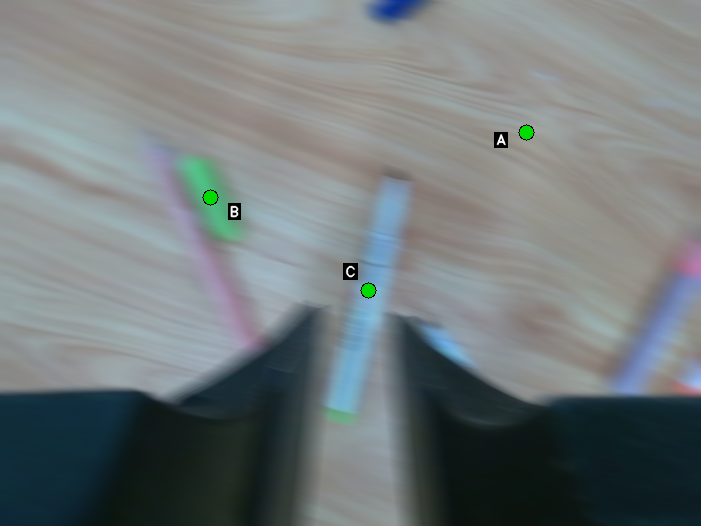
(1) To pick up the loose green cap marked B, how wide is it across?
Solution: The loose green cap marked B measures 0.015 m across.
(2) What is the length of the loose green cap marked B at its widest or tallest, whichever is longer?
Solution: The estimate for the length of the loose green cap marked B is 0.044 m.
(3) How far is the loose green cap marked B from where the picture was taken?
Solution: Along the camera's viewing axis, the loose green cap marked B is 0.206 m out.
